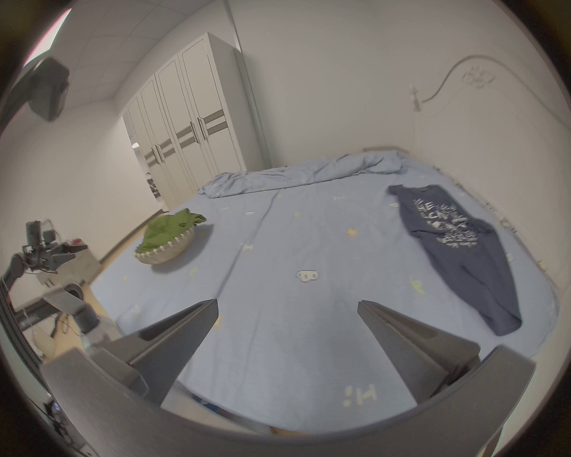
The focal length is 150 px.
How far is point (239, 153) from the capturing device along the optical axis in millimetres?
1367

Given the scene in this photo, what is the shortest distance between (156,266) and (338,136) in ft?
6.230

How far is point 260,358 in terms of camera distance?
8.34 inches

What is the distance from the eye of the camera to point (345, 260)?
0.357m

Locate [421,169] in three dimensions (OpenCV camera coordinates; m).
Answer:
(0.850, -0.365, 0.725)

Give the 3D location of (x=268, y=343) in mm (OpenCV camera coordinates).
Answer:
(-29, 203, 234)

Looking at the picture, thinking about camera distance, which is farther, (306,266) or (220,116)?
(220,116)

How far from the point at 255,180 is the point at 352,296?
0.918 m

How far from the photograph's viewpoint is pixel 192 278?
1.336 ft

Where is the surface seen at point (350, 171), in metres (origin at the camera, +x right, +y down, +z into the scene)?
(0.381, -0.334, 0.832)

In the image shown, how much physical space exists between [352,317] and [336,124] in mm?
1803

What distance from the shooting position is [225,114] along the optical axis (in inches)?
45.31

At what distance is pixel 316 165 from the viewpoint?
0.940 m

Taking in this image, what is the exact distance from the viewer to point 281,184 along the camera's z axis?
2.961 feet

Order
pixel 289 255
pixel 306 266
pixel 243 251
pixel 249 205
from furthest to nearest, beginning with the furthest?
pixel 249 205 > pixel 243 251 > pixel 289 255 > pixel 306 266

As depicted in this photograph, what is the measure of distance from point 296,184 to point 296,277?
0.638 metres

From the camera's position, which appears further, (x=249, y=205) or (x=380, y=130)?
(x=380, y=130)

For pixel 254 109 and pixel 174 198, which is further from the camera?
pixel 174 198

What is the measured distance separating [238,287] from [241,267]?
0.216ft

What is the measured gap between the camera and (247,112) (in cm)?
146.0

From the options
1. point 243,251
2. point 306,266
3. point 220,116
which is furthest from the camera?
point 220,116

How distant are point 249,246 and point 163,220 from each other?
47.7cm

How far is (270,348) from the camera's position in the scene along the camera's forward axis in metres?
0.225
